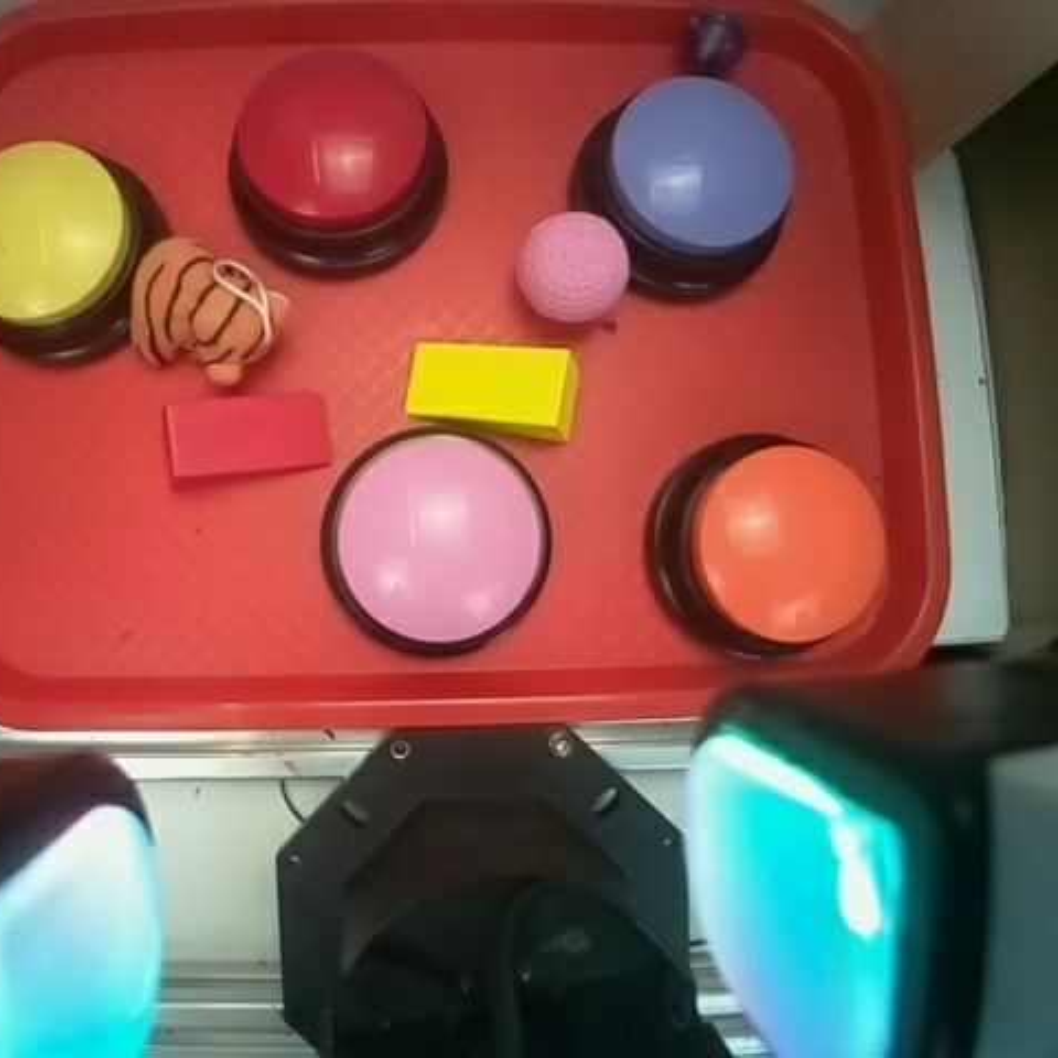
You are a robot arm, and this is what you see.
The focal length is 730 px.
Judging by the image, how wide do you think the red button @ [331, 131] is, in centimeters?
About 7.3 cm.
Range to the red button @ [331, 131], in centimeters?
About 27.1 cm.
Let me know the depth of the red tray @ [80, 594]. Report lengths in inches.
About 11.6 in.
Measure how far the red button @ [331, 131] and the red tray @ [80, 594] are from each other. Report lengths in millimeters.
About 208 mm.
